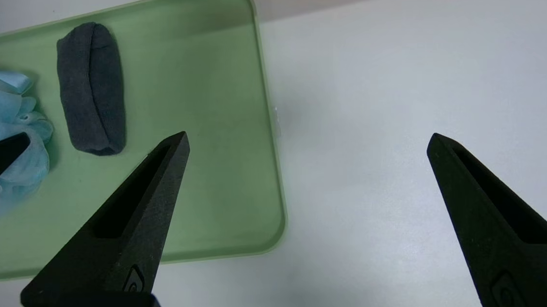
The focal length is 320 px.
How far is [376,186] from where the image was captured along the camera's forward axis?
0.987ft

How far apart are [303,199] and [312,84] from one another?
0.372 ft

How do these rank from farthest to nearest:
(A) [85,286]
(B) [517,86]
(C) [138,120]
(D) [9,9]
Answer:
1. (D) [9,9]
2. (C) [138,120]
3. (B) [517,86]
4. (A) [85,286]

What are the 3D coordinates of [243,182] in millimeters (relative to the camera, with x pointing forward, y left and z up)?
(320, 30, -30)

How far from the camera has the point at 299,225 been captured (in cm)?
31.3

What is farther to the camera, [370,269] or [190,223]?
[190,223]

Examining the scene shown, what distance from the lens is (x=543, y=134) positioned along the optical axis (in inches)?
10.90

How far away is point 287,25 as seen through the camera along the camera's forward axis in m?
0.314

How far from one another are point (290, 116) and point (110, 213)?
24.6cm

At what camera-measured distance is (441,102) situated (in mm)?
291

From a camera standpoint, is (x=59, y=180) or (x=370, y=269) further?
(x=59, y=180)

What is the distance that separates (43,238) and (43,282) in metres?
0.370

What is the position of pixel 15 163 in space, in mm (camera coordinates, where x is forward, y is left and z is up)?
(308, 251, -10)

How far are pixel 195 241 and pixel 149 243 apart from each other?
0.849 ft

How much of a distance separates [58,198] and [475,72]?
450 mm

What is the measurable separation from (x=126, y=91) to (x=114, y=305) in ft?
1.067

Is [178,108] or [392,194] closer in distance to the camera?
[392,194]

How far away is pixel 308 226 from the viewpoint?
0.311 m

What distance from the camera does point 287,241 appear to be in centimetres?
31.5

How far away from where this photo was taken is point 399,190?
0.975 ft

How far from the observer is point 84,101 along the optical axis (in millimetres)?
292

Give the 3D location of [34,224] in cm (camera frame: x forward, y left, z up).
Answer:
(35.7, 27.1, -8.1)

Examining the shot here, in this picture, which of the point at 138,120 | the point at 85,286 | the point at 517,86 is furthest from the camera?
the point at 138,120
